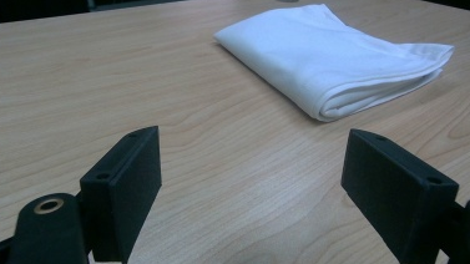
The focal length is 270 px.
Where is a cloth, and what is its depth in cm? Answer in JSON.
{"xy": [335, 57], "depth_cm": 25.0}
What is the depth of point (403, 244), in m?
0.070
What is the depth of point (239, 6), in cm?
49.0
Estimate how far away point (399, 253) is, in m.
0.071
